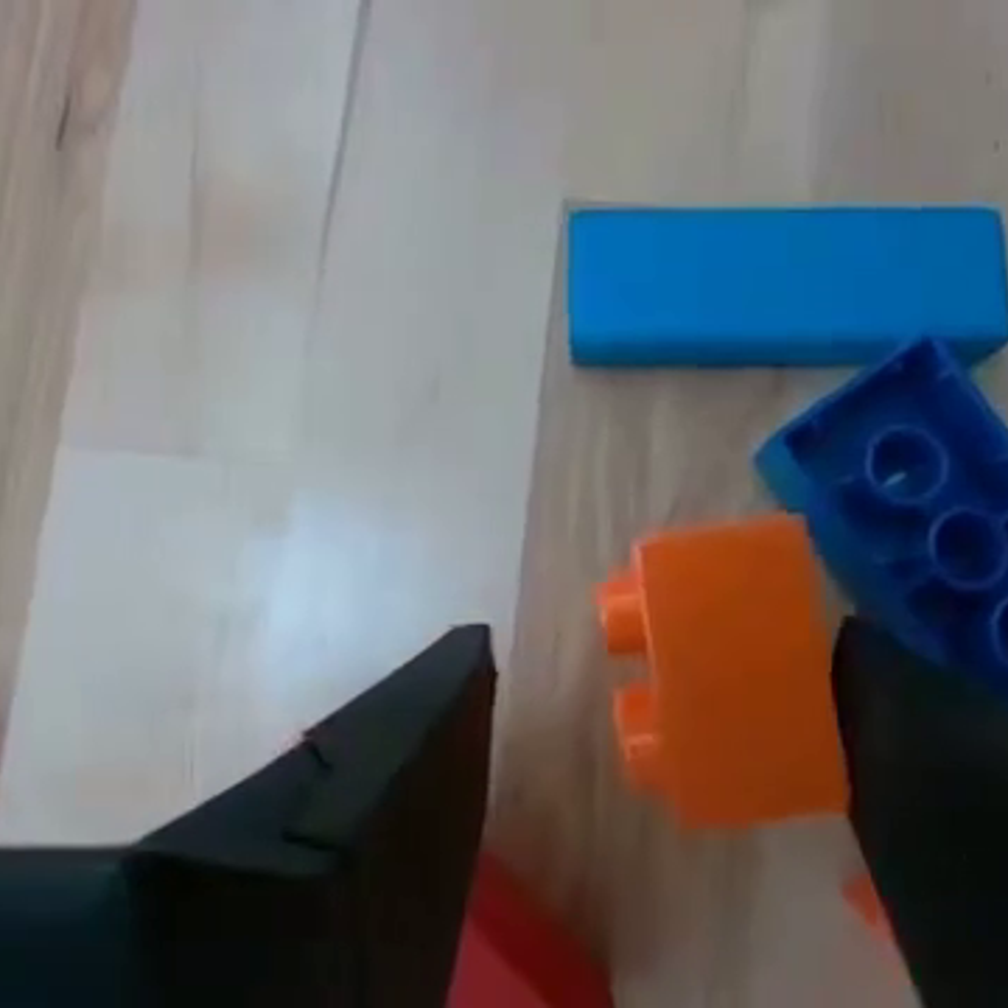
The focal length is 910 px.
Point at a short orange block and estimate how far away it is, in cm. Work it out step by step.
Position in the image: (726, 670)
Endpoints: (703, 525), (737, 826)
Apparent size = √((737 - 703)² + (826 - 525)²) = 303 px
Real size ≈ 3.2 cm
Distance from the camera = focal length · real size / apparent size = 910 · 3.2 / 303 = 9.6 cm
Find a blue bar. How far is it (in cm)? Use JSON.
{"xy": [788, 281], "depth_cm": 15.2}
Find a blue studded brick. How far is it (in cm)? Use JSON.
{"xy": [970, 547], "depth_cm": 14.1}
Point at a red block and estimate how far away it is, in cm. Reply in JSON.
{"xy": [519, 953], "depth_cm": 12.9}
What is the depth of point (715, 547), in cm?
9.8
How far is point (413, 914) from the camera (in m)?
0.073
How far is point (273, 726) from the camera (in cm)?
15.8
